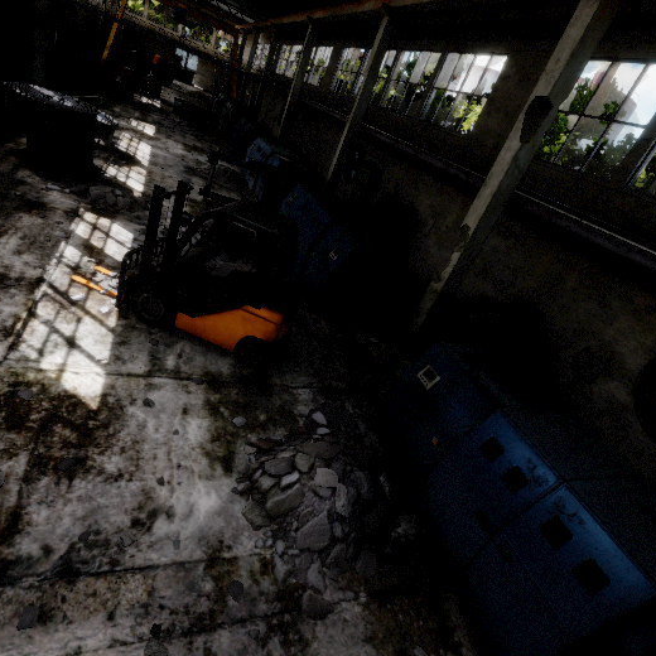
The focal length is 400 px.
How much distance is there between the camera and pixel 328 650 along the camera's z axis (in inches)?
152

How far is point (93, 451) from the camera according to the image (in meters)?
4.63

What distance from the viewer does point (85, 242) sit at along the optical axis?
8386 mm

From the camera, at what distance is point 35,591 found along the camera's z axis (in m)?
3.43

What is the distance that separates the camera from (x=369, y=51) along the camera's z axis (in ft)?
71.4

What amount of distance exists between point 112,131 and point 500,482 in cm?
1636

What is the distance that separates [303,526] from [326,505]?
340 mm

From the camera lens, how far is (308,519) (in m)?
4.71

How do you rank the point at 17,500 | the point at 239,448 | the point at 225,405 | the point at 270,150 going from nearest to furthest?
the point at 17,500
the point at 239,448
the point at 225,405
the point at 270,150

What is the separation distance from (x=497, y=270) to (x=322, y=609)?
10.4m

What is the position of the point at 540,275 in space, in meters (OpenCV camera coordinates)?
(5.65, -1.42, 10.69)

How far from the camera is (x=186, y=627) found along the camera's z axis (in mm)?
3602

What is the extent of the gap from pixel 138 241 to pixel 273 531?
24.3ft

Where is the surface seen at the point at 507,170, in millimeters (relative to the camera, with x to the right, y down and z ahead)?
(3752, -3299, 8305)

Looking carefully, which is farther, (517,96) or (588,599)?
(517,96)

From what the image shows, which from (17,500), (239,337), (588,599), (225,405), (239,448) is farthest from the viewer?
(239,337)

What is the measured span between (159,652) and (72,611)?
2.61 feet

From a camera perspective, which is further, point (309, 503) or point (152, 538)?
point (309, 503)

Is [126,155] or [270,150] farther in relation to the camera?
[270,150]

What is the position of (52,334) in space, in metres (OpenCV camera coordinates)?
(-4.01, 0.09, 5.88)

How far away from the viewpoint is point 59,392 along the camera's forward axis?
511 centimetres

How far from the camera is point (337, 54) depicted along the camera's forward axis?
83.8 feet

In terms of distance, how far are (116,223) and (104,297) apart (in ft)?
11.4
